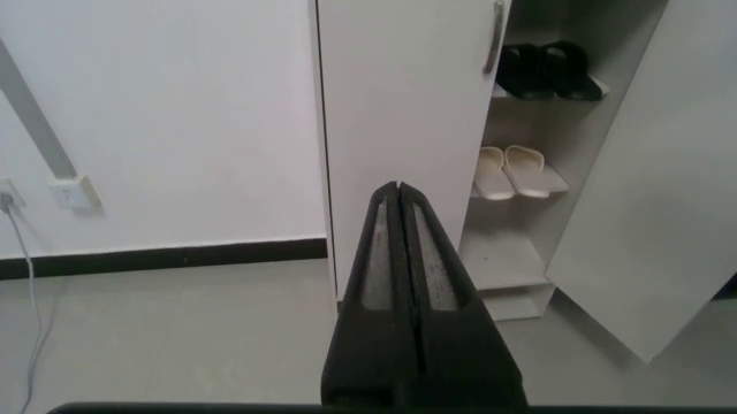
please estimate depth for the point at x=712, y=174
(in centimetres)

approximately 47.1cm

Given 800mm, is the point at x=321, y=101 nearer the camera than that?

yes

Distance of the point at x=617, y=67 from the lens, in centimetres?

approximately 55.9cm

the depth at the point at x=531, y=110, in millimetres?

approximately 790mm

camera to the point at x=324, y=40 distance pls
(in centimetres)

approximately 41.7cm

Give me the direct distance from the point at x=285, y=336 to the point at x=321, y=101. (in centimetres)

approximately 55.2cm

